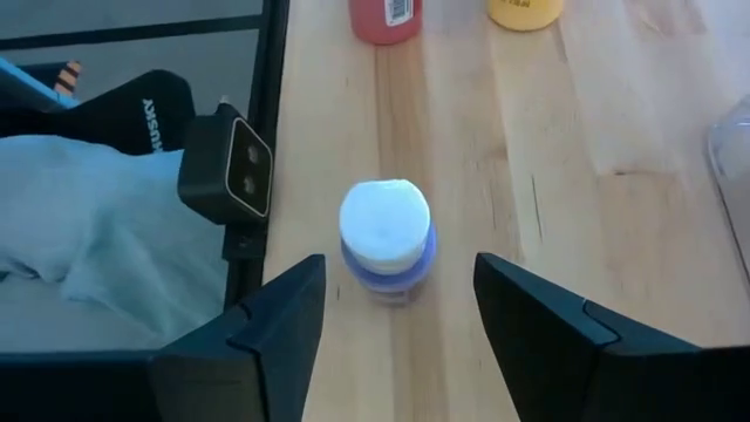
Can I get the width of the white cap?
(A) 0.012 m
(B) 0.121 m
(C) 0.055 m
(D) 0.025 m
(D)
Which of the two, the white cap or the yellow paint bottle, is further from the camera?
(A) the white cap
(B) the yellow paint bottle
(B)
